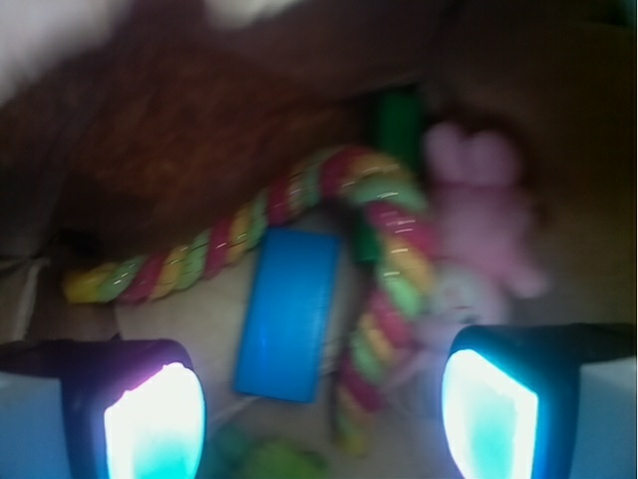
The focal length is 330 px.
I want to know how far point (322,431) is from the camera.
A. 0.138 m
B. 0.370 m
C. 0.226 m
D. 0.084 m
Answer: A. 0.138 m
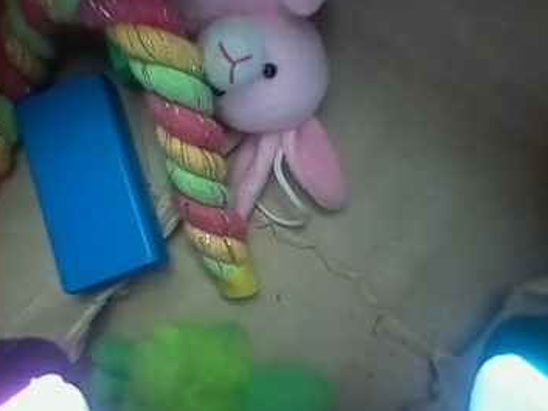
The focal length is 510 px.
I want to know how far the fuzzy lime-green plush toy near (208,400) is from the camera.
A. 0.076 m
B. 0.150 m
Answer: B. 0.150 m
